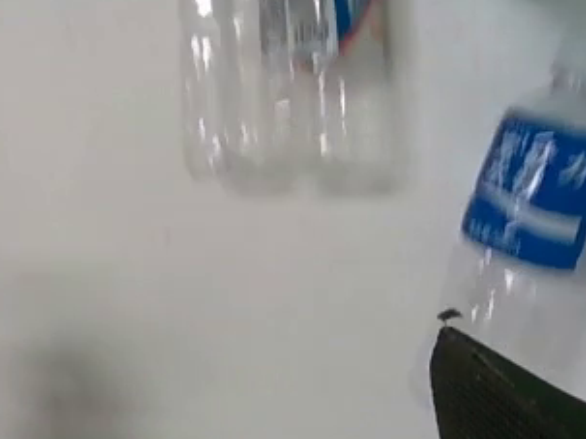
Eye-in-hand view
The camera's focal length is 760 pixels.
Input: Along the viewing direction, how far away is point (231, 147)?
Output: 54.2 cm
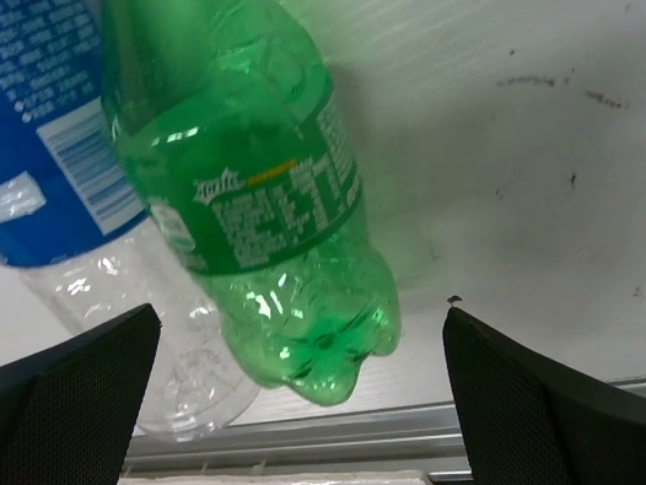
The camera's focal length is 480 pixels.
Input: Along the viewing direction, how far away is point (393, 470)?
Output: 29.5 cm
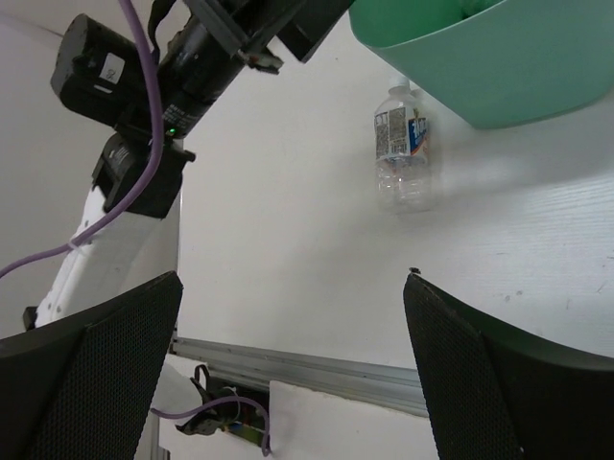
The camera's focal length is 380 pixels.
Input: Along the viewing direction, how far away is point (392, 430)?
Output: 53.7 cm
